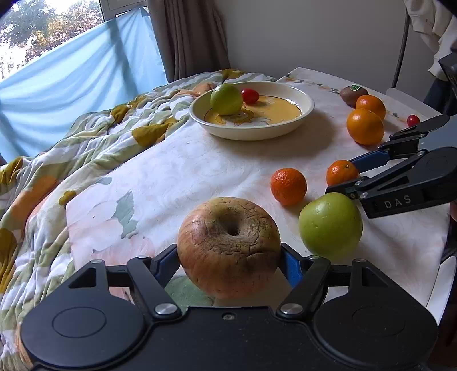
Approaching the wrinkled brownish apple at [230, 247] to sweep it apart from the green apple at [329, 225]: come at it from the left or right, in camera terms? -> Right.
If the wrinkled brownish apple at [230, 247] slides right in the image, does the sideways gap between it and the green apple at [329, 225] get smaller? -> Yes.
